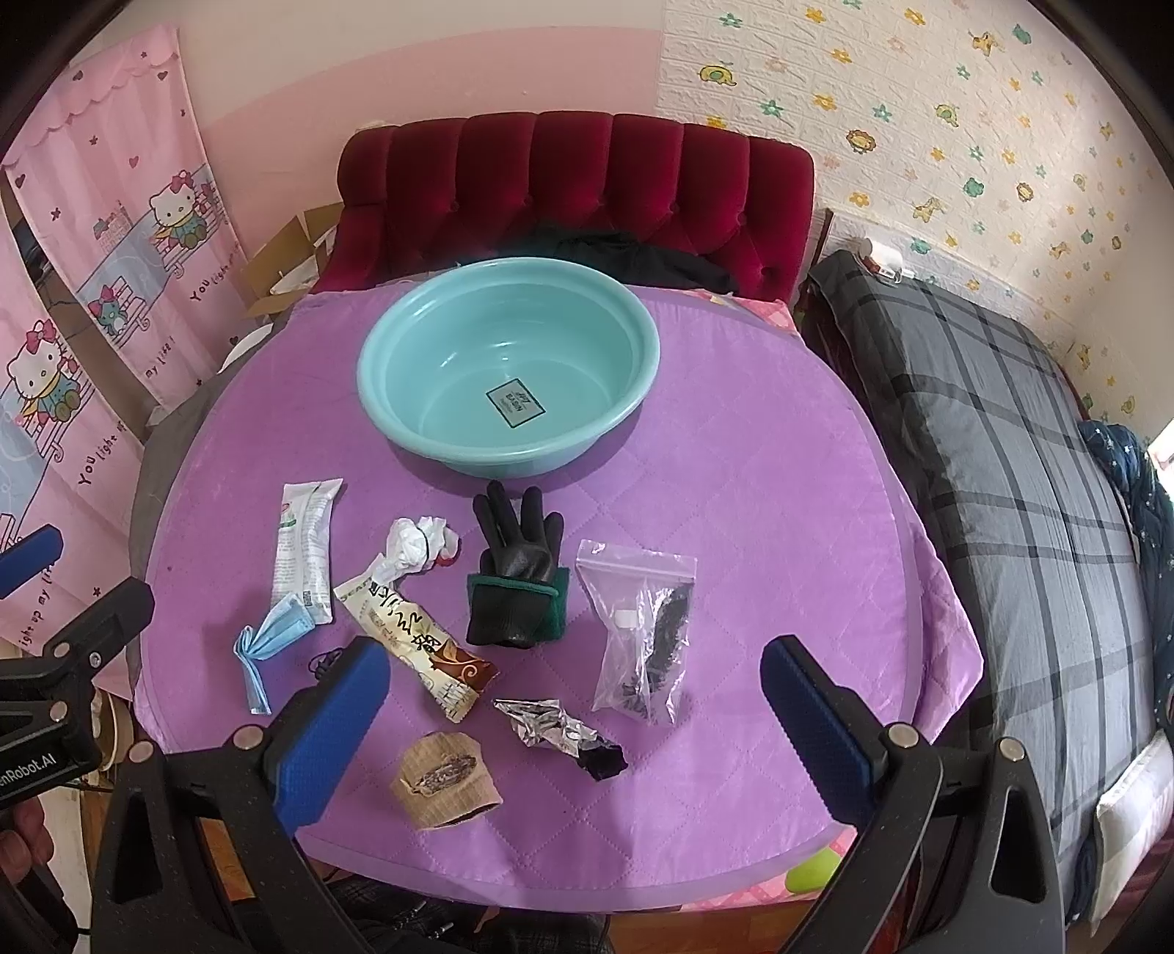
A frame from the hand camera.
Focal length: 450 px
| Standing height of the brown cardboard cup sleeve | 0.040 meters |
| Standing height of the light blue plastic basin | 0.090 meters |
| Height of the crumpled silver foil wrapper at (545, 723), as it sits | 0.036 meters |
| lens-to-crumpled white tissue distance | 0.342 meters |
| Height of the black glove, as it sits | 0.050 meters |
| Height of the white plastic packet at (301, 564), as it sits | 0.026 meters |
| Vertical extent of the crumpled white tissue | 0.038 meters |
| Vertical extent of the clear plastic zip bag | 0.027 meters |
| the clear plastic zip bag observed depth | 0.346 meters |
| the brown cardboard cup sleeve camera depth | 0.261 meters |
